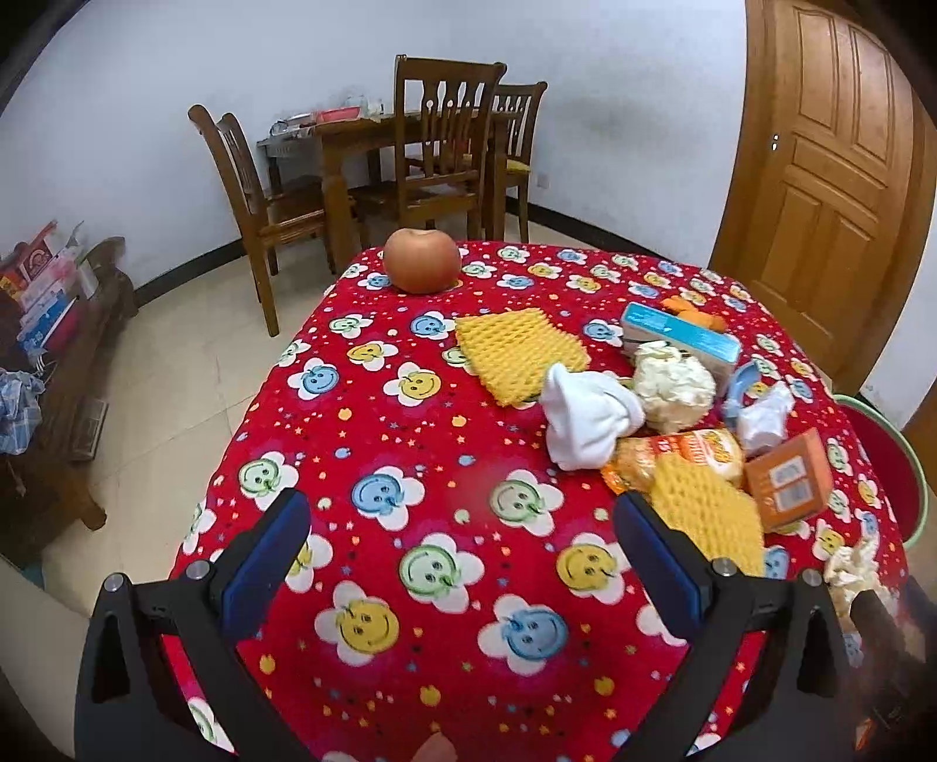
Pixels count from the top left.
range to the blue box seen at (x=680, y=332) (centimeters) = 21.0
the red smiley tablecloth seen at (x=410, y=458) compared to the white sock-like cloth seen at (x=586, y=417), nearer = white sock-like cloth
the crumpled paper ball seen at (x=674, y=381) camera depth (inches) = 7.1
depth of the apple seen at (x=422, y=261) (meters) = 0.318
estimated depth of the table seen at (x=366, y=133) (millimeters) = 884
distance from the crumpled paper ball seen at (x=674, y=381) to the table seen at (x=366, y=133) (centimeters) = 113.5
